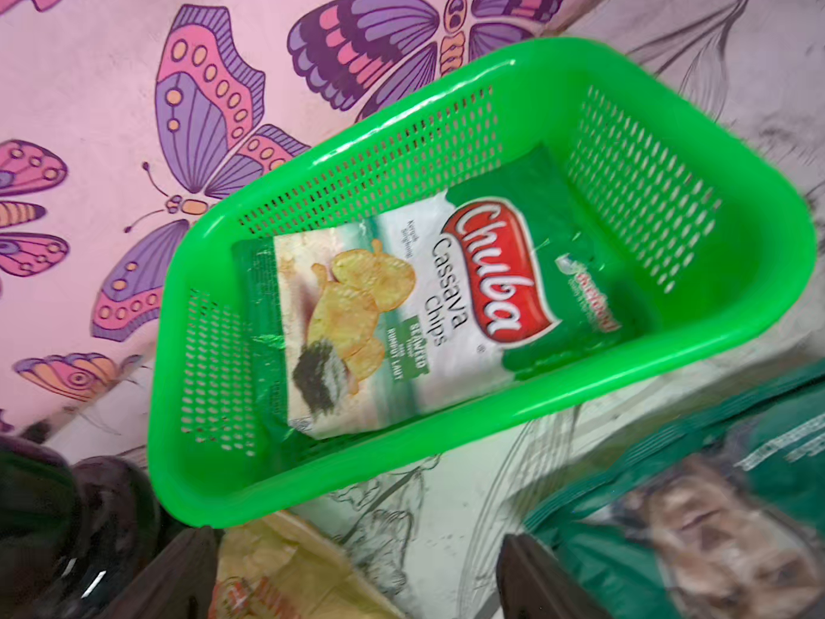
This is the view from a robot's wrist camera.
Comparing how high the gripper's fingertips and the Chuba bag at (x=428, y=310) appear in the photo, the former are lower.
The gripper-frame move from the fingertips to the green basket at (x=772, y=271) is 17.4 centimetres right, 3.0 centimetres up and 9.8 centimetres forward.
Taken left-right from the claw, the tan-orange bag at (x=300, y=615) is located 3.7 centimetres left.
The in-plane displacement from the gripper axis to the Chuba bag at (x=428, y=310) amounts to 5.3 centimetres right and 4.0 centimetres down.
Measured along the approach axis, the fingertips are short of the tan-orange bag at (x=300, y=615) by 8.5 centimetres.
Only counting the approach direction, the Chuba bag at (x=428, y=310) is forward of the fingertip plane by 21.4 centimetres.
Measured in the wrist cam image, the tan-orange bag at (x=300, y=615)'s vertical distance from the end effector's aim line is 17.7 centimetres down.
